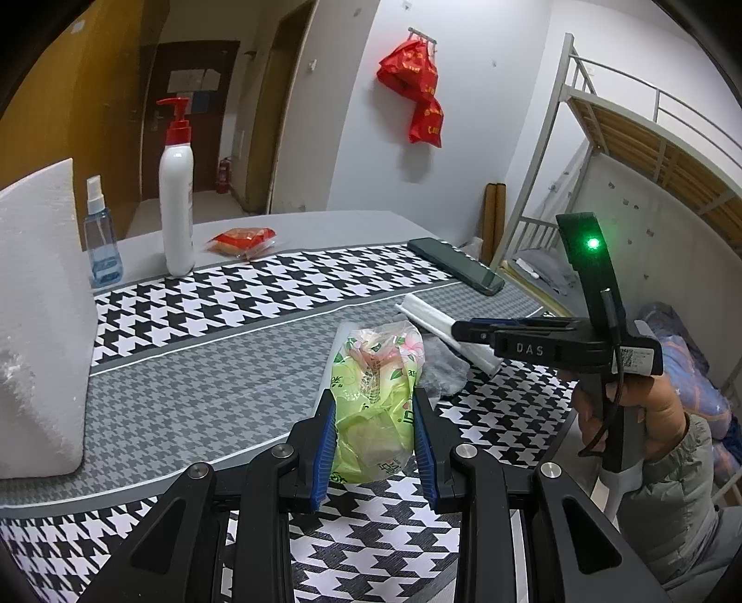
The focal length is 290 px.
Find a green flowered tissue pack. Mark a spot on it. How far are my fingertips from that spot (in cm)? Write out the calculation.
Where the fingertips would meet: pixel (372, 397), depth: about 13.1 cm
Green flowered tissue pack: pixel (374, 399), depth: about 11.0 cm
Ahead = object depth - fingertip depth = 11.0 - 13.1 = -2.1 cm
Right of the fingertips: about 0.1 cm
Down from the fingertips: about -0.4 cm
Distance = sqrt(ahead^2 + right^2 + down^2) = sqrt((-2.1)^2 + 0.1^2 + (-0.4)^2) = 2.1 cm
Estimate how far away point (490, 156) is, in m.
1.76
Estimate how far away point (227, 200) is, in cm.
272.3
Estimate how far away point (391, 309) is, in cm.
30.9
